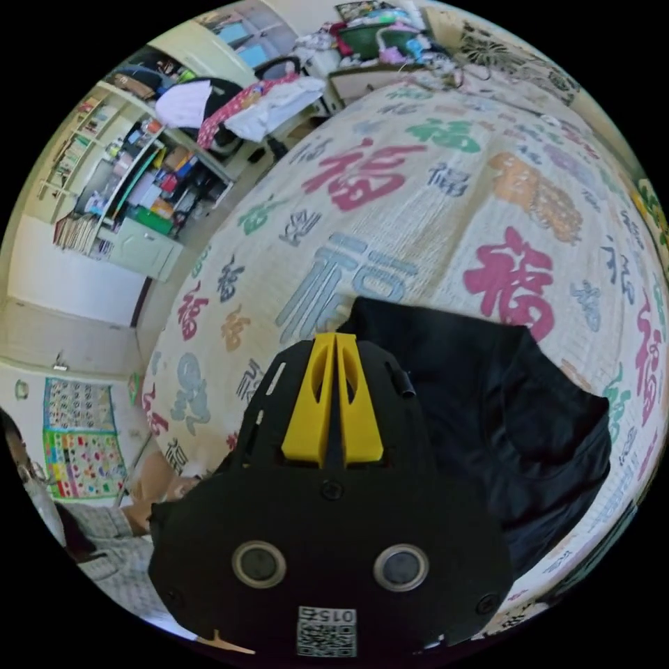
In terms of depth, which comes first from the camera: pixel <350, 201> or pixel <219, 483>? Out of pixel <350, 201> and pixel <219, 483>, closest to the camera is pixel <219, 483>.
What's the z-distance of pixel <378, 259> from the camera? In this image, the depth of pixel <378, 259> is roughly 20.5 cm.
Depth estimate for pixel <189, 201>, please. Looking through the camera, pixel <189, 201> is about 133.8 cm away.
